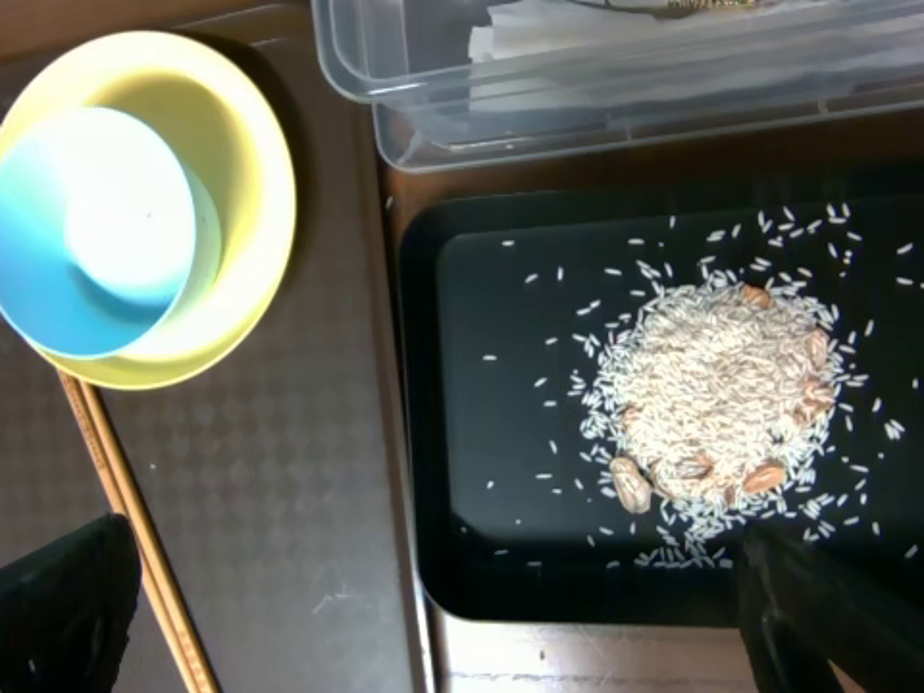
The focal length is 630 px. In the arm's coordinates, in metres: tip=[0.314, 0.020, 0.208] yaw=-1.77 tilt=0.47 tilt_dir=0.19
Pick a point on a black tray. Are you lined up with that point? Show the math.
Black tray: pixel (489, 520)
Where the gripper would land: (513, 416)
Offset right in the image ≈ -0.011 m
Offset up in the image ≈ -0.052 m
Image right, in the arm's axes = (cos(yaw), sin(yaw)) = (cos(-1.77), sin(-1.77)) = (-0.198, -0.980)
Image up, in the arm's axes = (-sin(yaw), cos(yaw)) = (0.980, -0.198)
Move = offset right × image right + offset up × image up = -0.011 × (-0.198, -0.980) + (-0.052) × (0.980, -0.198) = (-0.049, 0.021) m
New position = tip + move = (0.314, 0.020) + (-0.049, 0.021) = (0.265, 0.041) m
Length of the move = √((-0.049)² + 0.021²) = 0.053 m
Lined up (within 0.02 m)? 0.053 ≥ 0.02, so no
